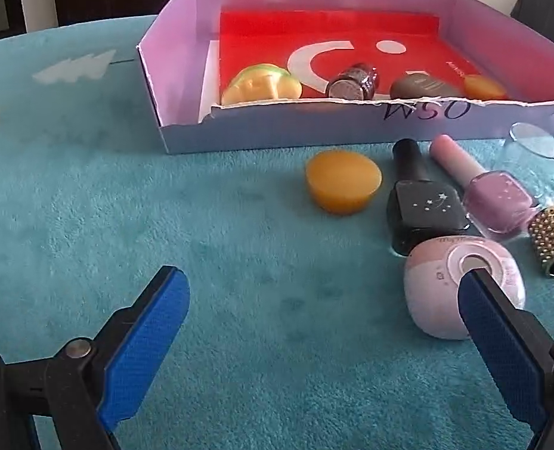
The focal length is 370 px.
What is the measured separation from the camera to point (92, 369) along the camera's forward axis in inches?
2.81

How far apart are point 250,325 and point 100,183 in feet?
0.392

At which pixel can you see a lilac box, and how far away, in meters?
(361, 134), 0.208 meters

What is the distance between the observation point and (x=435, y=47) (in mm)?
337

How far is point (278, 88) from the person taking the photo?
201 mm

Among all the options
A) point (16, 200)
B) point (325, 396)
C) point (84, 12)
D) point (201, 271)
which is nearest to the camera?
point (325, 396)

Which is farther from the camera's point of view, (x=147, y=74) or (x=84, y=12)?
(x=84, y=12)

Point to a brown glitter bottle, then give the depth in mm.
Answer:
(355, 81), 218 mm

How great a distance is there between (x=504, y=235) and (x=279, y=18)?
0.298m

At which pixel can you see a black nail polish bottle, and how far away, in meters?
[423,208], 0.154 meters

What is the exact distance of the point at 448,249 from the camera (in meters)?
0.134

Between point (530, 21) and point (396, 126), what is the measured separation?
4.831 ft

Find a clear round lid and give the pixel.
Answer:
(537,140)

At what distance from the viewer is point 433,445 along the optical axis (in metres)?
0.103

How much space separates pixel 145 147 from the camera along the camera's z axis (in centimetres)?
21.4

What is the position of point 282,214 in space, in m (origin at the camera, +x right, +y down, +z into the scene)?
(0.003, -0.005, 0.179)

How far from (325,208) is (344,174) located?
0.019m

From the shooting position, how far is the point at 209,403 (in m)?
0.117

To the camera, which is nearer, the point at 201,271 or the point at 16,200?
the point at 201,271

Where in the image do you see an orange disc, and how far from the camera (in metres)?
(343, 182), 0.171 metres

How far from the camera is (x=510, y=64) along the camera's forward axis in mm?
277

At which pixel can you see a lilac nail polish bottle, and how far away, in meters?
(498, 202), 0.159 meters

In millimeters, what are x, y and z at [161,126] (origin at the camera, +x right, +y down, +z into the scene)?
(-65, -52, 191)
